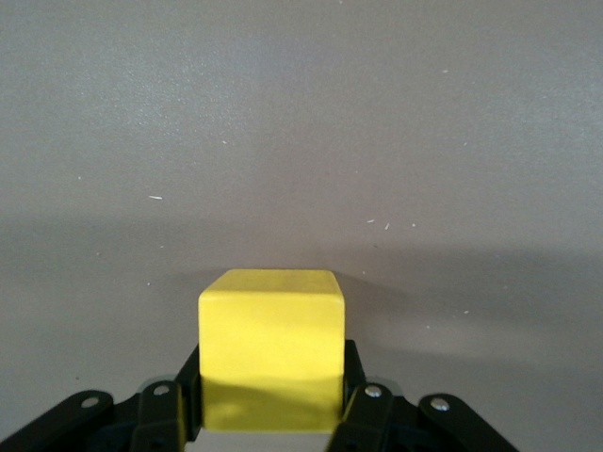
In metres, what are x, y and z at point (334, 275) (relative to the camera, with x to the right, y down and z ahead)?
(0.014, 0.022, 0.170)

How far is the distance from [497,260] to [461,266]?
0.016 meters

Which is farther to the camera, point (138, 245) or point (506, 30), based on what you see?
point (138, 245)

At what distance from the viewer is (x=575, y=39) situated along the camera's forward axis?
0.150 meters

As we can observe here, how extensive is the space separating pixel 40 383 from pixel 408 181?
8.50 inches

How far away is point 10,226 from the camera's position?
0.183 metres

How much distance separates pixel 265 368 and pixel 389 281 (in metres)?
0.073

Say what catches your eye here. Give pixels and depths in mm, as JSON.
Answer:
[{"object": "cube", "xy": [271, 349], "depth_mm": 123}]

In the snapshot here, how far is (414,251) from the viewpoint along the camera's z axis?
0.544 feet

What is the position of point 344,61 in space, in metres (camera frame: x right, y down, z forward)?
(0.018, -0.073, 0.159)

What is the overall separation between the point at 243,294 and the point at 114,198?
3.76 inches

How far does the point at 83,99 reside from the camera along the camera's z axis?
0.171m

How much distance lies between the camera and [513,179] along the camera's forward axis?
158 mm

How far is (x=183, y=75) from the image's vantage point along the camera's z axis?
0.166 meters

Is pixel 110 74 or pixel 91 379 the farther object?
pixel 91 379

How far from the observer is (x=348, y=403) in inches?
4.86

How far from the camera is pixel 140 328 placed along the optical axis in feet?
0.600

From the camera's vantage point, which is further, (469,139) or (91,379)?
(91,379)
